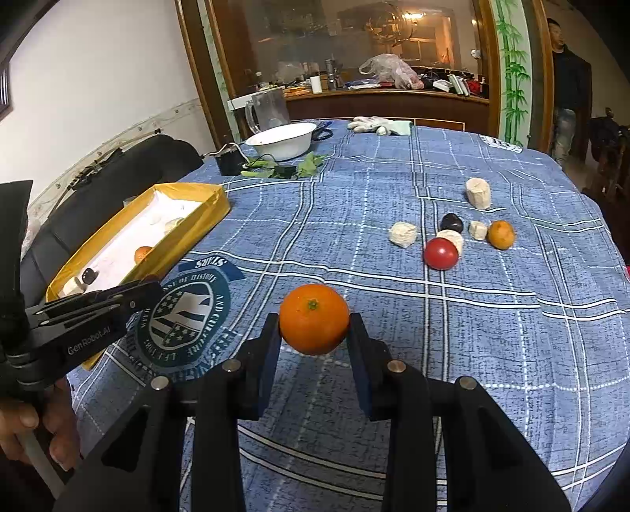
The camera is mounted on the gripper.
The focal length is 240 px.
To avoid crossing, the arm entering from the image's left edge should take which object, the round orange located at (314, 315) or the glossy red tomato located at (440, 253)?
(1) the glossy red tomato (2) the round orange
(2)
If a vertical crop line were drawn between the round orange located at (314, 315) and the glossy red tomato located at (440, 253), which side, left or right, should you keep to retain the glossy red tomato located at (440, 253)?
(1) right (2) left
(1)
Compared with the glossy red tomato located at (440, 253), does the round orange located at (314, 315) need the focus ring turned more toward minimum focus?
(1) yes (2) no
(1)
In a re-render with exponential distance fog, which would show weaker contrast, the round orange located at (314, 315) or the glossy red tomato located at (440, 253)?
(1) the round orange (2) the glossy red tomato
(2)
